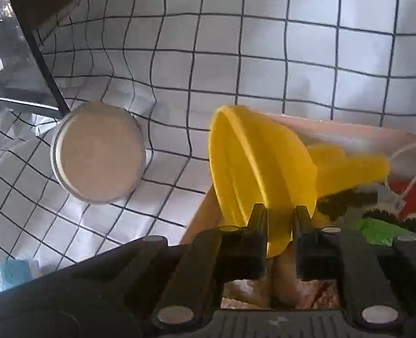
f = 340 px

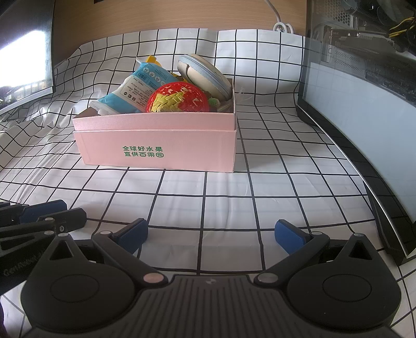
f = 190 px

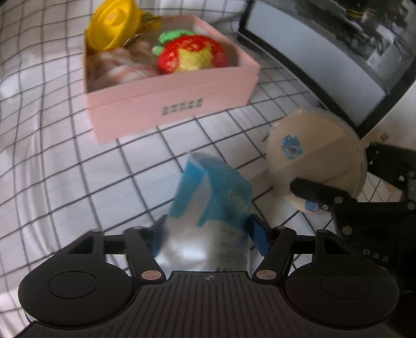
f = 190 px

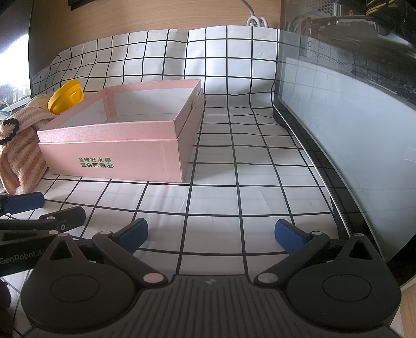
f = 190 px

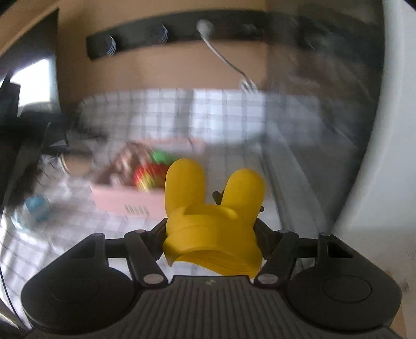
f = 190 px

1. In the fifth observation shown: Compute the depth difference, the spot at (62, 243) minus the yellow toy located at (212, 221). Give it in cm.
20.9 centimetres.
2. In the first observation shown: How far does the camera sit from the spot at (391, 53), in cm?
25.8 centimetres.
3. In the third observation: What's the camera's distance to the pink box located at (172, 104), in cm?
20.4 centimetres.
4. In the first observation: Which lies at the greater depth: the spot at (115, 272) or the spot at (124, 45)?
The spot at (124, 45).
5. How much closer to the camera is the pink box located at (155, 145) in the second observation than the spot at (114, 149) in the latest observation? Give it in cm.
30.1 centimetres.
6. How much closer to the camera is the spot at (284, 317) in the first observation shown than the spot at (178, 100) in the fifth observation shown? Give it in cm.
43.3 centimetres.
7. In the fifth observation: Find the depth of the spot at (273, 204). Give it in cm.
36.1 centimetres.
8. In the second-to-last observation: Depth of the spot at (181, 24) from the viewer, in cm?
32.0 centimetres.
